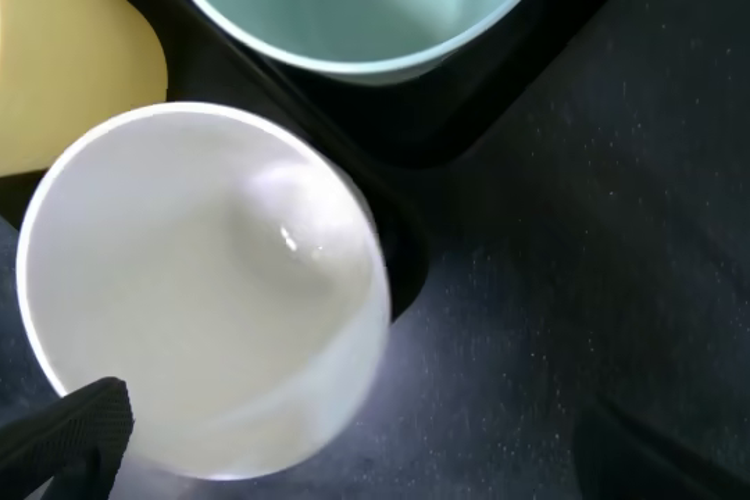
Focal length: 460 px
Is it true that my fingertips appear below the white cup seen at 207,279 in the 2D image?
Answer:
Yes.
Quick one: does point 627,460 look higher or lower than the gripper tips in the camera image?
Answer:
Point 627,460 is lower in the camera image.
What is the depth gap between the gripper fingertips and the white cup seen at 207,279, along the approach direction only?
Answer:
Around 5.0 cm to go.
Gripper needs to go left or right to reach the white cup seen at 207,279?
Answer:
left
